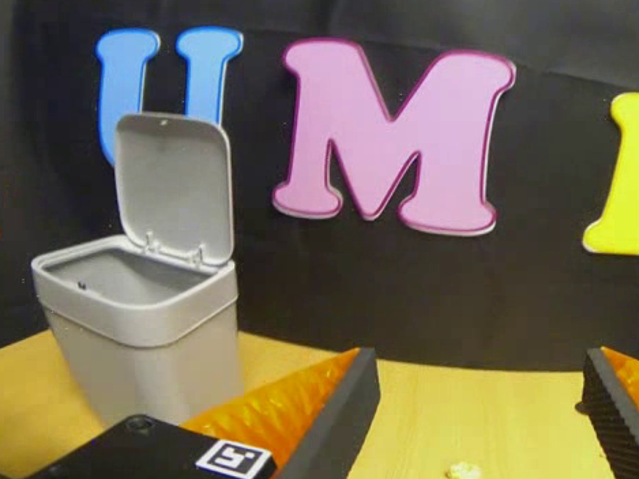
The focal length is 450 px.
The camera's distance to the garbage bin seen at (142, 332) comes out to 406 mm.
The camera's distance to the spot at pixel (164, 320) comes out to 420 mm.
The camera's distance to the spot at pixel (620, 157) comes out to 577 mm.
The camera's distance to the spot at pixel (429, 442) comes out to 576 mm.
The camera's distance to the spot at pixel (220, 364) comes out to 528 mm.
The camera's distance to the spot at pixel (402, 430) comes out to 607 mm.
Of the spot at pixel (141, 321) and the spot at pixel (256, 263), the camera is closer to the spot at pixel (141, 321).
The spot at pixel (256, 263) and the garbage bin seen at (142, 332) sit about 404 mm from each other.
